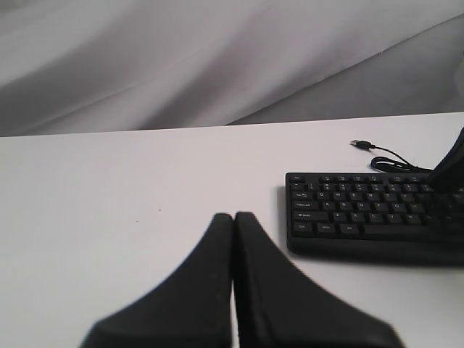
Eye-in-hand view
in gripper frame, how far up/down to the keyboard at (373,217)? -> down: 11.8 centimeters
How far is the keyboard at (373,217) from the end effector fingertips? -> 29.6 centimeters
